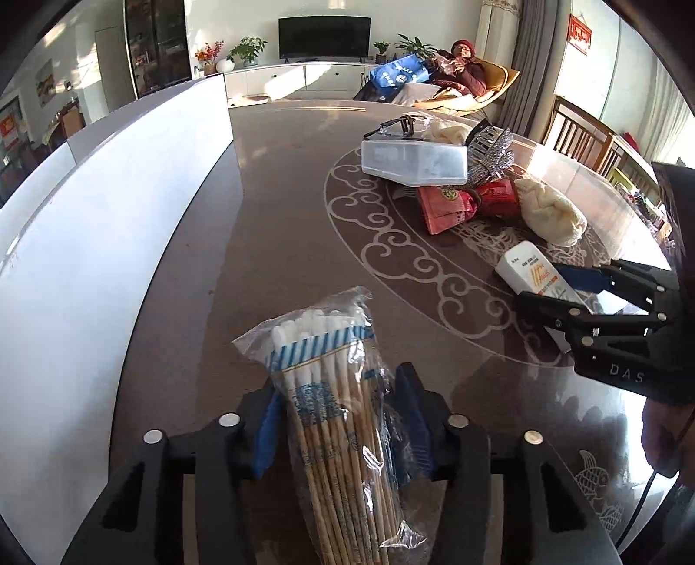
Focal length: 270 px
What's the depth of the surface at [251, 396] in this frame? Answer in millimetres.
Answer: Estimated at 93 millimetres.
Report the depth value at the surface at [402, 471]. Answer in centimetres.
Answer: It's 9.2 centimetres away.
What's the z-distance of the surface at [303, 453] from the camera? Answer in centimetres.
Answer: The surface at [303, 453] sits about 8.9 centimetres away.
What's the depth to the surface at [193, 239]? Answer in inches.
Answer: Roughly 8.2 inches.
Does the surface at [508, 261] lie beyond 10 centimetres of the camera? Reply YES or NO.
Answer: YES
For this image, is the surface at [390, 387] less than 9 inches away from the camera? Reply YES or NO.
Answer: YES
